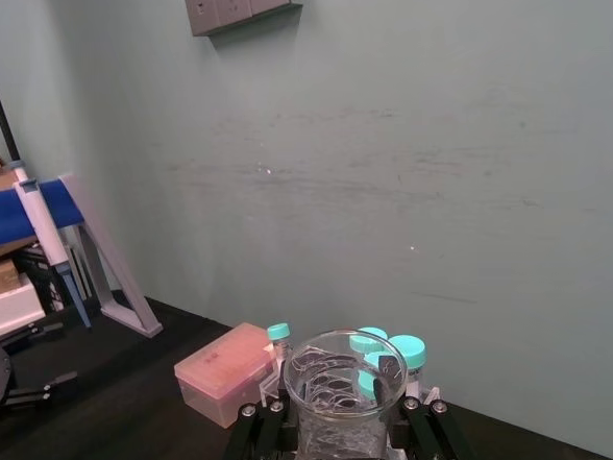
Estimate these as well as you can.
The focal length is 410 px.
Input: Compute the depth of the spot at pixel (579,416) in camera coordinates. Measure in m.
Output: 0.648
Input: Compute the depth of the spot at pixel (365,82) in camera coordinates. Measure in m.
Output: 0.681
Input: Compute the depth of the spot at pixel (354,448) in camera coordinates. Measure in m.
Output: 0.127
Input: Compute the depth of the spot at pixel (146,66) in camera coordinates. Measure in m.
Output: 1.023
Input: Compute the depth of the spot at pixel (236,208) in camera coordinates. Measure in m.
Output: 0.992
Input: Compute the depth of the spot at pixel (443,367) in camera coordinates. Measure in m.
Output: 0.775
